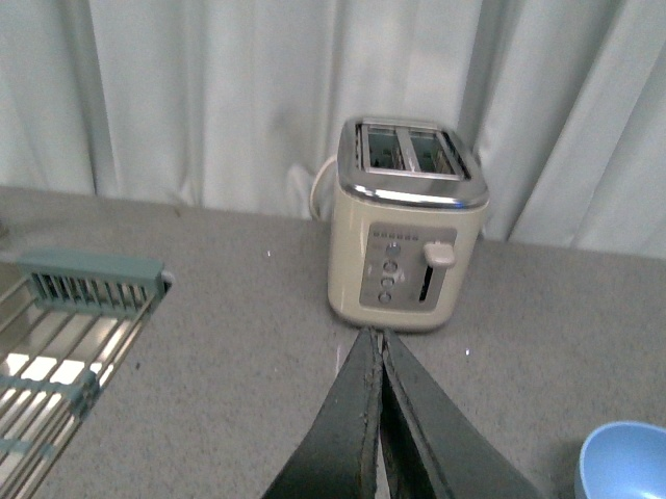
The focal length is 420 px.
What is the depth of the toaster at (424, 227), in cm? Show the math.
True size ≈ 14.5 cm
Opposite edges: (332, 217), (478, 233)
Size in pixels = √((478 - 332)² + (233 - 217)²) = 147 px
Depth = focal length × true size / size in pixels = 420 × 14.5 / 147 = 41.4 cm
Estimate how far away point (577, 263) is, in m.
0.632
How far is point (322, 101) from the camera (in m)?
0.577
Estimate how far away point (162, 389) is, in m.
0.406
